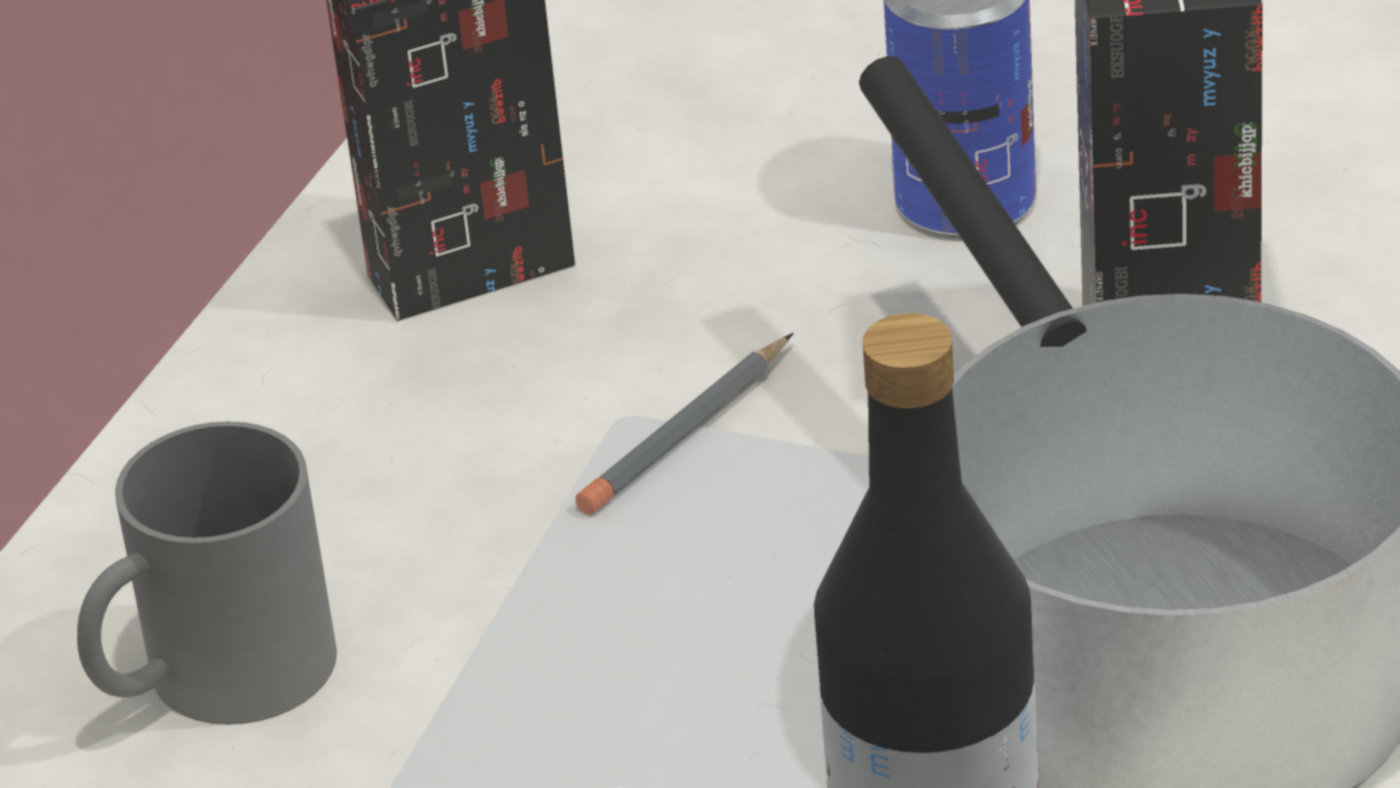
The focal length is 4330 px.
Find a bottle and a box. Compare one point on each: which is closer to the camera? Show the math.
Bottle: at (922, 598), depth ≈ 147.5 cm
Box: at (1170, 147), depth ≈ 180.6 cm
Compare the depths: 147.5 < 180.6
Closer: bottle
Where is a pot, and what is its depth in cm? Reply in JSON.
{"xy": [1178, 512], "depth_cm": 182.4}
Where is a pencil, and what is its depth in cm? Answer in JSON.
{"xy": [677, 428], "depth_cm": 188.9}
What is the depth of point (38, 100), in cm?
351.3
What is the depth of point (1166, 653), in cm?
161.7
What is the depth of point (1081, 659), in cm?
163.2
